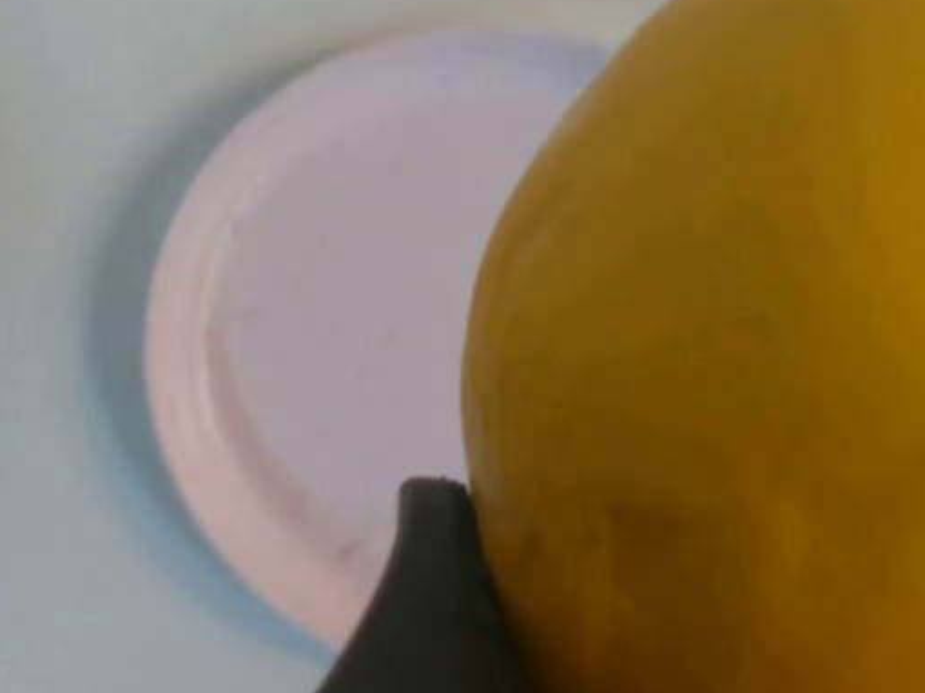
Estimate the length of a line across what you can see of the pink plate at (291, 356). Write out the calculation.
Actual size ≈ 16.1 cm
Edge pixels: (239, 576), (423, 33)
Apparent size = sqrt((423 - 239)^2 + (576 - 33)^2) = 573 px
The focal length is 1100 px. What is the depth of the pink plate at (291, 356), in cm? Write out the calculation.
Distance = focal length * actual size / apparent size = 1100 * 16.1 / 573 = 30.9 cm
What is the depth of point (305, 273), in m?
0.318
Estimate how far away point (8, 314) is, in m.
0.331
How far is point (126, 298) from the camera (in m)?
0.327
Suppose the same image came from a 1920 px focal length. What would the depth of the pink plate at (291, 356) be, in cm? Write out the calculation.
Distance = focal length * actual size / apparent size = 1920 * 16.1 / 573 = 53.9 cm
